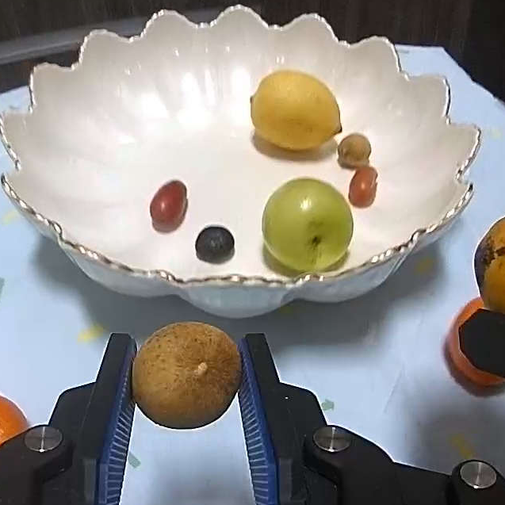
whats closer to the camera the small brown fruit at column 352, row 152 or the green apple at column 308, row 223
The green apple.
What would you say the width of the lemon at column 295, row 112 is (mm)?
58 mm.
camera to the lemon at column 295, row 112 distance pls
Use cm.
29.9 cm.
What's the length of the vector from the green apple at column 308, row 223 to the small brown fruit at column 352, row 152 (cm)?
10.4 cm.
